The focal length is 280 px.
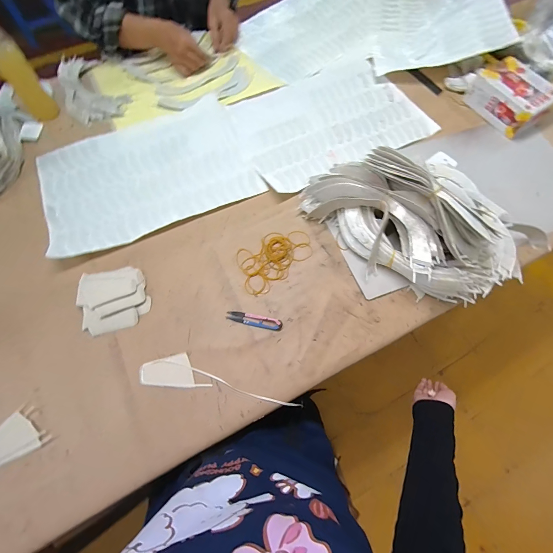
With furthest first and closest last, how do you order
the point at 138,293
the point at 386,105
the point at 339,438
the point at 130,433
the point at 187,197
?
the point at 339,438 → the point at 386,105 → the point at 187,197 → the point at 138,293 → the point at 130,433

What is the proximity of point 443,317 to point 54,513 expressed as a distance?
1294 mm

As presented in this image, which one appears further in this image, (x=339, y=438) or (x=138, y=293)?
(x=339, y=438)

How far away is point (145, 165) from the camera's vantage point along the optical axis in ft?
1.987

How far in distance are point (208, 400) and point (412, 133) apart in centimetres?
71.2

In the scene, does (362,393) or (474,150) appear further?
(362,393)

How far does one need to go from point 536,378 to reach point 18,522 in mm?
1616

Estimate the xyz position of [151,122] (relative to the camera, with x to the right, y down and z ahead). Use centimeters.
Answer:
(-29.0, -35.8, 64.8)

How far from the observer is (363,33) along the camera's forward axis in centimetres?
78.0

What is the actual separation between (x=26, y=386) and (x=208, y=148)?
21.87 inches

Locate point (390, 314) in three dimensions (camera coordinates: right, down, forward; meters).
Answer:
(0.204, 0.068, 0.498)

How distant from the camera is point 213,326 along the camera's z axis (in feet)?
1.612

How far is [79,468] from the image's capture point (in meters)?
0.409

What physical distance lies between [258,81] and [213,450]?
816 millimetres

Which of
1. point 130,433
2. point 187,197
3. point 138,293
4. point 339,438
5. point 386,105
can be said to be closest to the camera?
point 130,433

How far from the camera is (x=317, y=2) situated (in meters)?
0.809

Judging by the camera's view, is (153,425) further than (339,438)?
No

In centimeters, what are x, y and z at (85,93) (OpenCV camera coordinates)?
(-44.5, -42.5, 64.8)

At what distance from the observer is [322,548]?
0.201 m

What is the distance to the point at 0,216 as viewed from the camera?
1.910ft

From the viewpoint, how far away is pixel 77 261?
0.525 metres

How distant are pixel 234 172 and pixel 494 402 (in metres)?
1.317

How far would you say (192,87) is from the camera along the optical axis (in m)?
0.689
